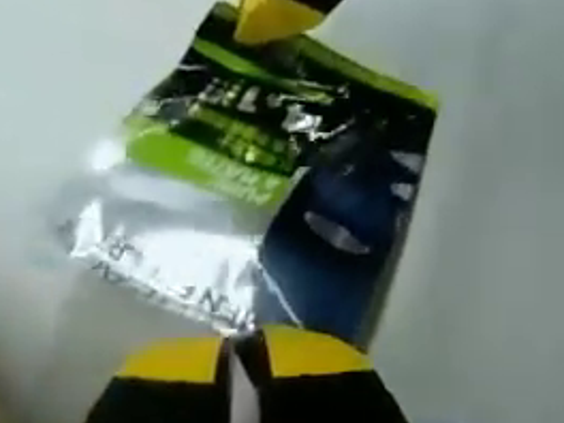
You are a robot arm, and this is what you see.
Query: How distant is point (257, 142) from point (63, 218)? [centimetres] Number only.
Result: 9.3
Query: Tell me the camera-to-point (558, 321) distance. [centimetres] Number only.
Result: 16.2
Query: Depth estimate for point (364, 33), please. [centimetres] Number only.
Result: 21.1
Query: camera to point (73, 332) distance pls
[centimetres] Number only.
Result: 16.8
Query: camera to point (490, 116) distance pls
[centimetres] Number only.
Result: 19.3
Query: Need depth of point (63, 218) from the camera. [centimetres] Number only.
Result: 18.5
